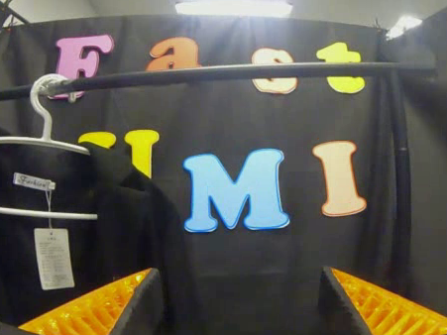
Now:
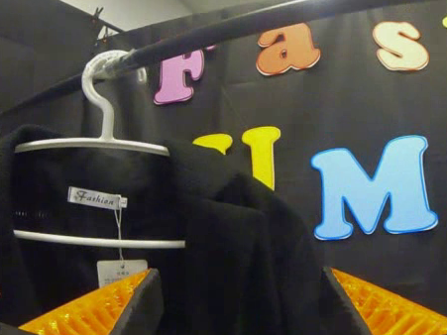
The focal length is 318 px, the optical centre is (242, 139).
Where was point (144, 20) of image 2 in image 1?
[46, 10]
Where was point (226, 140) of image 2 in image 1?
[110, 138]
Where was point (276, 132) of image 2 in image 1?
[155, 135]
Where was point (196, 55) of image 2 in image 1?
[93, 56]
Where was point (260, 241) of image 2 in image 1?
[146, 214]
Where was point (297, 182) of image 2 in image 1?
[171, 181]
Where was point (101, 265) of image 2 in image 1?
[36, 232]
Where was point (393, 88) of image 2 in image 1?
[261, 107]
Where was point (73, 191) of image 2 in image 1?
[17, 176]
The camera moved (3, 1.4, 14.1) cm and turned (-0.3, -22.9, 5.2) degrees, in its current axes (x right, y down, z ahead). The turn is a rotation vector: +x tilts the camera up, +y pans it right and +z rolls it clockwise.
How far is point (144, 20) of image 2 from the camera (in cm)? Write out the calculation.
In image 1: (46, 10)
Lens distortion: too large to triangulate
Depth ≈ 259.7 cm
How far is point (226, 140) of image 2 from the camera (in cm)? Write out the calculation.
In image 1: (110, 138)
Lens distortion: too large to triangulate
Depth ≈ 104.0 cm
